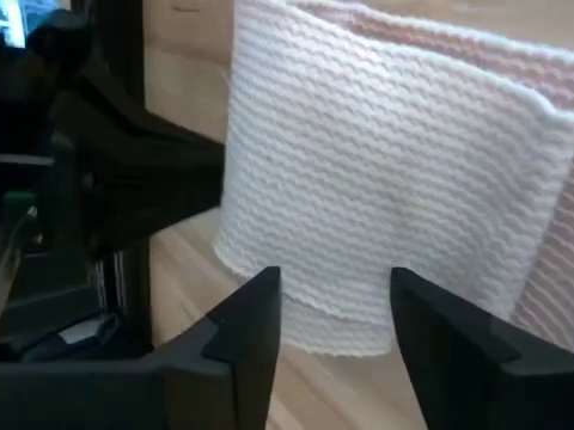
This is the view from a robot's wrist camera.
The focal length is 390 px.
Q: How far away from the viewer does the surface at (211, 100) sit, in mm? Just the number.
A: 199
Q: camera to the surface at (104, 237) distance pls
In mm, please. Just the number.
A: 138
Q: What's the range from the camera to the surface at (77, 258), in mm? Just the number.
A: 130
Q: Distance from the surface at (104, 237) to the surface at (333, 332), in mm? Just the number.
A: 86
Q: How long would a straight line from the surface at (291, 191) to the surface at (77, 258) be, in mm? Just the number.
A: 76
Q: How far back from the lens is the surface at (269, 86), in mm? Just the number.
A: 111
Q: What's the camera depth reading for the surface at (333, 332), in mm? Just the number.
A: 123
Q: What's the range from the camera to the surface at (291, 191), in mm? Just the number.
A: 115
